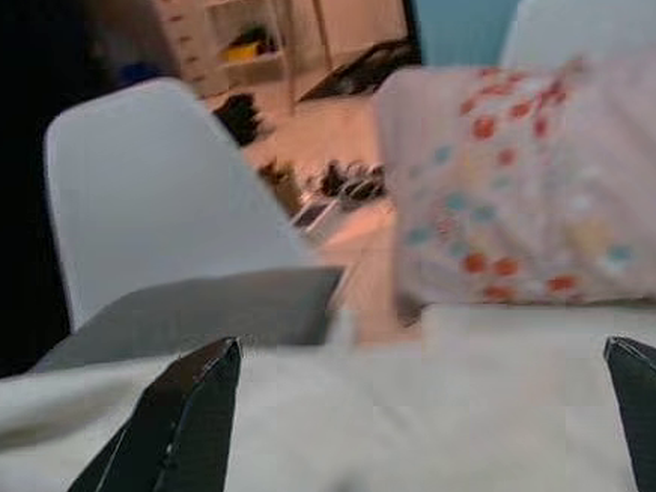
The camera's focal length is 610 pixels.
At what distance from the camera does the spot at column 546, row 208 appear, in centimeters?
~76.1 centimeters

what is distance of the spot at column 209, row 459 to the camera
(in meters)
~0.091 meters

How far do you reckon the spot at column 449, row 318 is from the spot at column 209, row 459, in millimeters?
~801 millimeters

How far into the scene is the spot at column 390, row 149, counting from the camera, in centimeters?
~100.6 centimeters

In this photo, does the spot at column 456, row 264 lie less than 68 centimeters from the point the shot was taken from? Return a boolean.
false

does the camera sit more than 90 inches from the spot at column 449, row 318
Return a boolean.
false

